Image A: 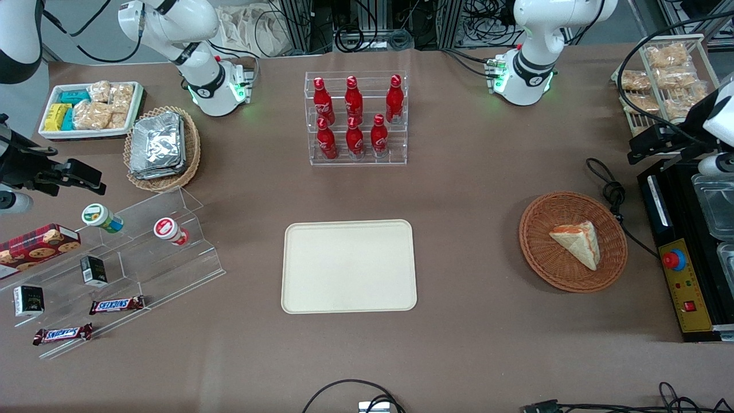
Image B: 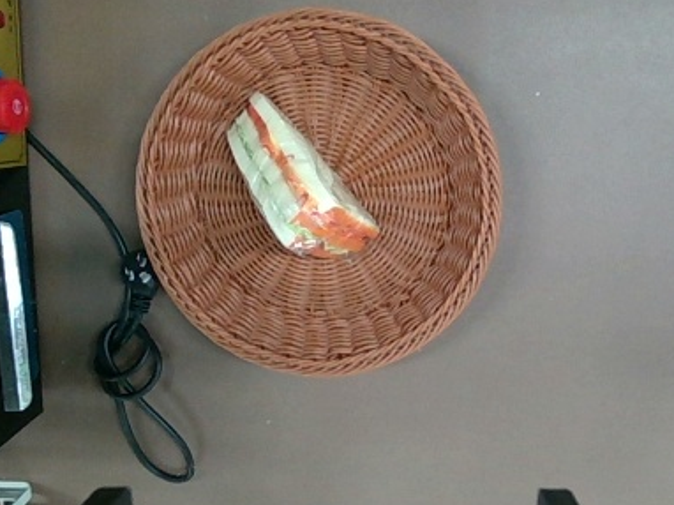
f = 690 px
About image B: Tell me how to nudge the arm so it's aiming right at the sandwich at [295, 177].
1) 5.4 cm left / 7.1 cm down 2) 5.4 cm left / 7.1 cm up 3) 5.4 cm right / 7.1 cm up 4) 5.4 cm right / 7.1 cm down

2)

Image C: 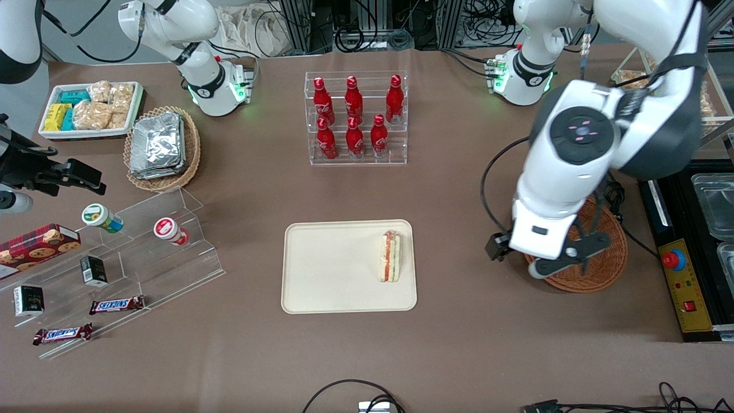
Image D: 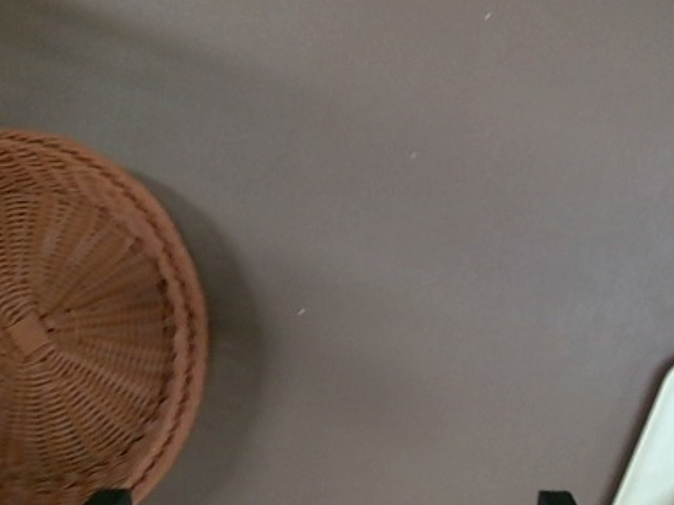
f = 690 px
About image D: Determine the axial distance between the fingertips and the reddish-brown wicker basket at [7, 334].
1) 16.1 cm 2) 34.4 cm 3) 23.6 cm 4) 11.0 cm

2)

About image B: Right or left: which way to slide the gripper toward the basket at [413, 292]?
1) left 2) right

2)

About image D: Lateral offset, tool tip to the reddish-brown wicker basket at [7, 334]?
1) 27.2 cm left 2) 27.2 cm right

1)

